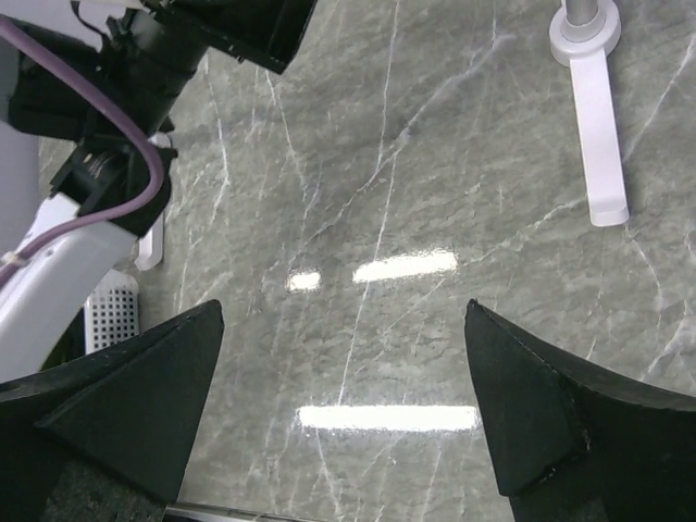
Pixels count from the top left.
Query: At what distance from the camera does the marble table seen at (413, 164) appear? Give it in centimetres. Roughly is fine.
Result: 48 centimetres
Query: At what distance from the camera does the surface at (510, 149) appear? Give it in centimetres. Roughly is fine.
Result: 44 centimetres
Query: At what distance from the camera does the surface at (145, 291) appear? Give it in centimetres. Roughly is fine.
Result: 66 centimetres
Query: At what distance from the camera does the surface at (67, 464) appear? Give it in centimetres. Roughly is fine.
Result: 7 centimetres
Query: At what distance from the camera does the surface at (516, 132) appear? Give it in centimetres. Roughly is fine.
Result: 43 centimetres
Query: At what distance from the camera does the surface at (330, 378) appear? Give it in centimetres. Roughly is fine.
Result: 51 centimetres
